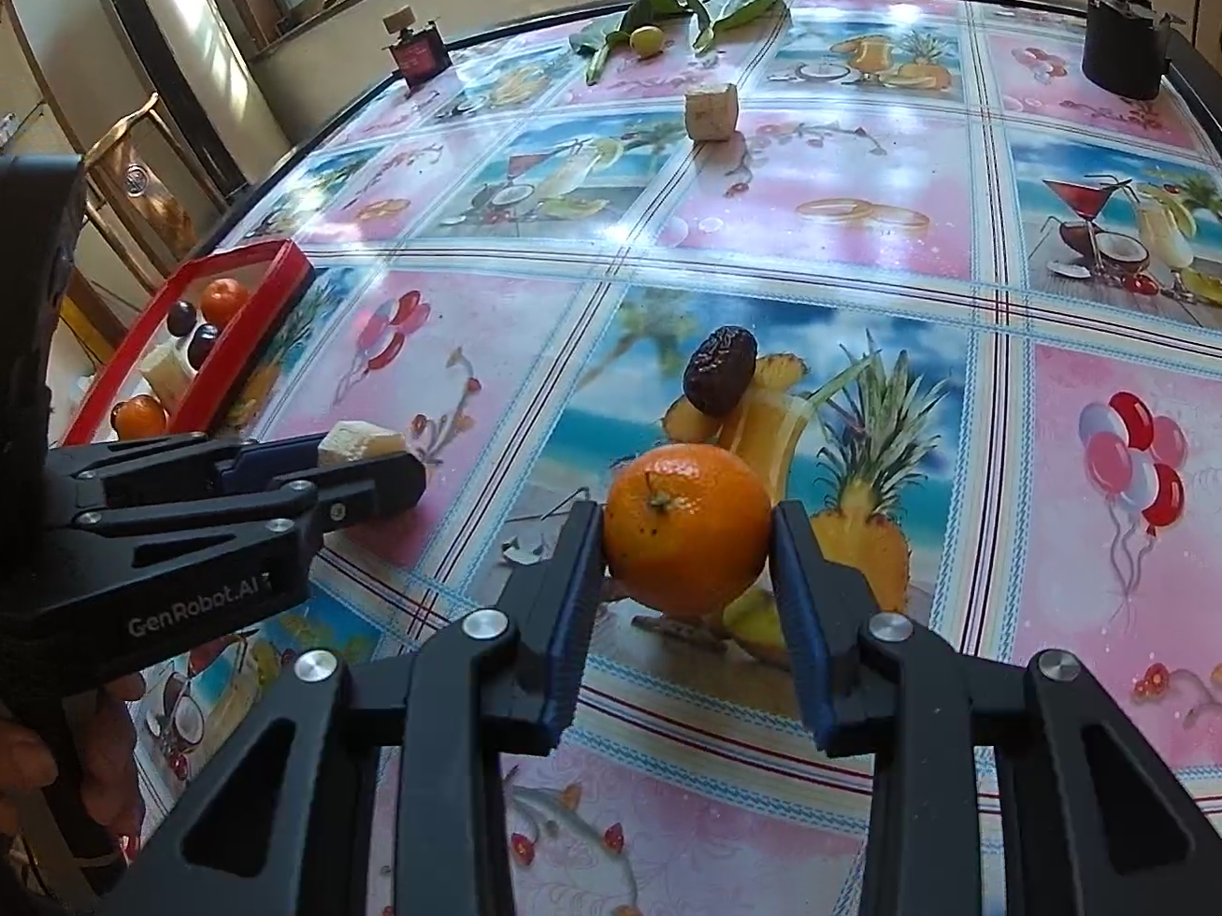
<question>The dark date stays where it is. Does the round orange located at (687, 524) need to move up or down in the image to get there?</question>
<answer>up</answer>
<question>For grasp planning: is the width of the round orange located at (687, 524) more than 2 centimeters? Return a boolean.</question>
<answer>true</answer>
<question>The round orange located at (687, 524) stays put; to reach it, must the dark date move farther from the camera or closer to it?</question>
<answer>closer</answer>
